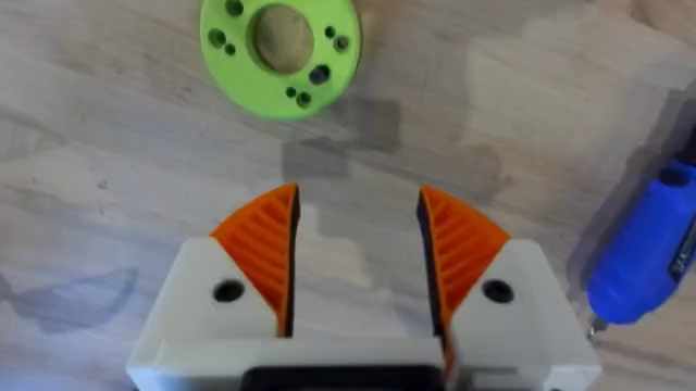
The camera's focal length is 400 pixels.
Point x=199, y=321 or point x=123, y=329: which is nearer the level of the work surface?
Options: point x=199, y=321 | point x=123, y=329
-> point x=123, y=329
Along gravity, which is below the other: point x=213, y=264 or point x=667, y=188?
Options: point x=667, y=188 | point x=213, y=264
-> point x=667, y=188
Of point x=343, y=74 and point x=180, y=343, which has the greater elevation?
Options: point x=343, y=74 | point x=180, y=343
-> point x=180, y=343
